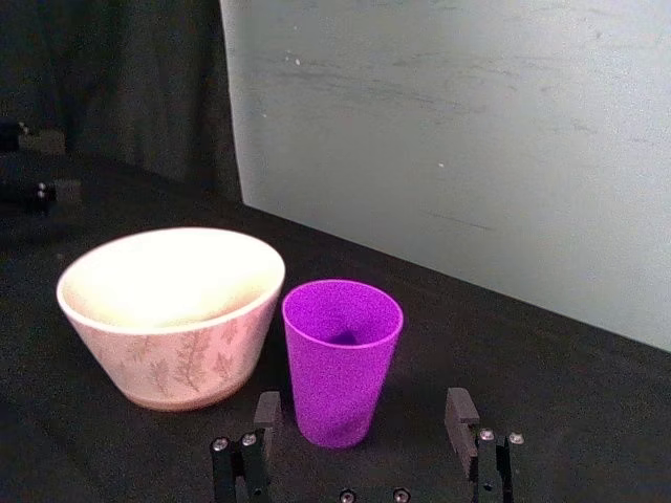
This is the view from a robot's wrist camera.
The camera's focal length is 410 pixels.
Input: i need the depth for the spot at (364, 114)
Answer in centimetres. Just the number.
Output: 76.3
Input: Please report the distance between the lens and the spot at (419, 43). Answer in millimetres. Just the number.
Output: 665
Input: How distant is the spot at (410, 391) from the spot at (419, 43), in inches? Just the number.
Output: 22.8
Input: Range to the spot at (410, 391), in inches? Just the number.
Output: 11.6
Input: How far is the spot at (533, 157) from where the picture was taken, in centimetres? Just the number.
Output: 62.6
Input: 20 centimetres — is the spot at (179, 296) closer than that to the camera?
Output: Nope.
